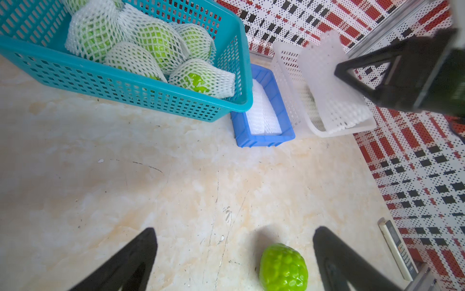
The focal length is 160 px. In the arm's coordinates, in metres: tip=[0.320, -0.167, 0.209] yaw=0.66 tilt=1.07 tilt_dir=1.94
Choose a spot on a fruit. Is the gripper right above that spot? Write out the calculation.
Fruit: pixel (283, 268)
Where the gripper would land: (176, 242)
Error right in the picture ≈ 0.149 m
Error up in the picture ≈ -0.033 m
Picture right, in the arm's axes = (cos(yaw), sin(yaw)) = (cos(0.66), sin(0.66)) = (0.790, 0.613)
Picture up, in the arm's axes = (-sin(yaw), cos(yaw)) = (-0.613, 0.790)
Move = error right * picture right + error up * picture up = 0.149 * (0.790, 0.613) + (-0.033) * (-0.613, 0.790) = (0.138, 0.065) m
Goal = tip + move = (0.320, -0.167) + (0.138, 0.065) = (0.458, -0.102) m
Distance to move = sqrt(0.138^2 + 0.065^2) = 0.153 m
Lined up (within 0.02 m)? 0.153 >= 0.02, so no
